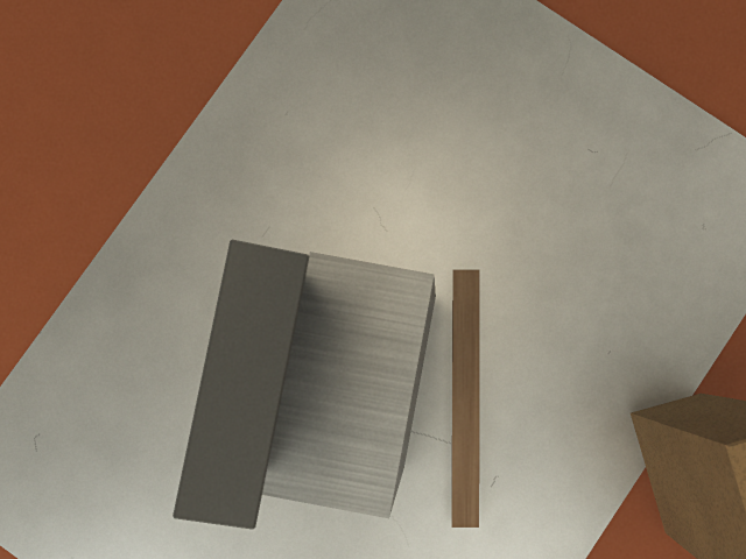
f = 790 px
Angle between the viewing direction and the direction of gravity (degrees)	7
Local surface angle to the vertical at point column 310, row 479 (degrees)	90
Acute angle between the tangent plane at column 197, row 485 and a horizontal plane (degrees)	11
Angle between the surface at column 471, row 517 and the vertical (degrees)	90
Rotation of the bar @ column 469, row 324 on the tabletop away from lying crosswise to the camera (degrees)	89
